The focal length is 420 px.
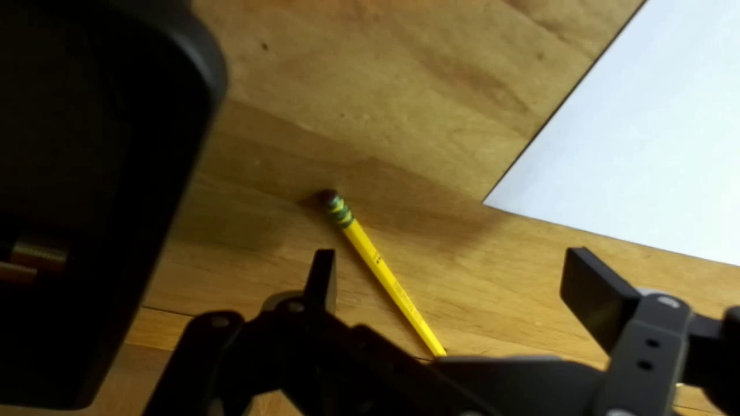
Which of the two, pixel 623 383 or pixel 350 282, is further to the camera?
pixel 350 282

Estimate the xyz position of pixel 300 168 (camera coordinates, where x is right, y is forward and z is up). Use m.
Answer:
(-0.024, 0.144, 0.014)

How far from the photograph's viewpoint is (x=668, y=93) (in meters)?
0.129

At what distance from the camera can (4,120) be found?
4.65 inches

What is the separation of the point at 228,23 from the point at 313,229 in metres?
0.083

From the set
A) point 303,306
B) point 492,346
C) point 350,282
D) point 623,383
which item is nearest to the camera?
point 623,383

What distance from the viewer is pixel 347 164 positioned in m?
0.144

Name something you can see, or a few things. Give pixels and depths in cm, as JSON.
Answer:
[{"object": "pencil", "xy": [388, 283], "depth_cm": 18.9}]

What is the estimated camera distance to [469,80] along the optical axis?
0.400 ft

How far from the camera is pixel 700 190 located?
162 millimetres

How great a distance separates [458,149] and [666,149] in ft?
0.236

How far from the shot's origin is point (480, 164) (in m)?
0.147

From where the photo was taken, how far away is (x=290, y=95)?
12.3cm

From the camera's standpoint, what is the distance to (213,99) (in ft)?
0.215

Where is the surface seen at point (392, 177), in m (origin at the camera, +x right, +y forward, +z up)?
(0.007, 0.149, 0.012)

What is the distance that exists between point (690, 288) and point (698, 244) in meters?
0.042

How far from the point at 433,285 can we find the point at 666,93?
0.390 feet

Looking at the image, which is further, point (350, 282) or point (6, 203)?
point (350, 282)
